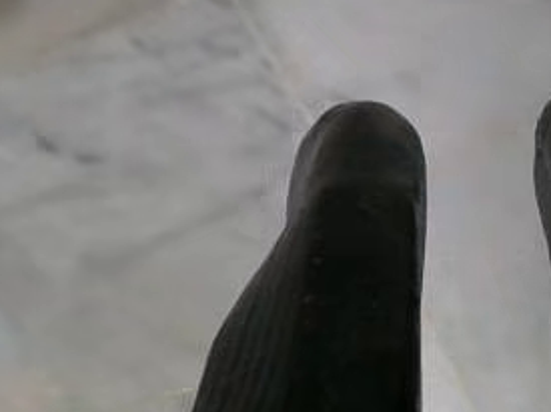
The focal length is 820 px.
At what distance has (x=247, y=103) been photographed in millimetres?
670

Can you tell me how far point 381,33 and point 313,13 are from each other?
0.058 metres

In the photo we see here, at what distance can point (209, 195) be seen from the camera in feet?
2.257

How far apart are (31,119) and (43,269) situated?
0.414ft

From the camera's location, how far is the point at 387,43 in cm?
63.0

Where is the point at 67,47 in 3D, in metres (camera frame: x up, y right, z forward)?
(0.134, -0.171, 0.713)

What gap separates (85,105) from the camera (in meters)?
0.713

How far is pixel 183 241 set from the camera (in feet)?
2.294

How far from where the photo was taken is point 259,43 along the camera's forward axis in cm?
66.2

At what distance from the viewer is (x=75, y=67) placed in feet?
2.337

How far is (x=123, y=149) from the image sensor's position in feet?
2.317

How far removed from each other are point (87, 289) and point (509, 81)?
38.8 cm

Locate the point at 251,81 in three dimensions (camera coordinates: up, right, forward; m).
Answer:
(0.101, -0.018, 0.667)

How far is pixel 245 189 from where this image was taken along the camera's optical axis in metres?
0.678

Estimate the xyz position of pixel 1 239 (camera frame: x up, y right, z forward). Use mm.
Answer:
(-25, -226, 751)

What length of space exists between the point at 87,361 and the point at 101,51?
0.846ft
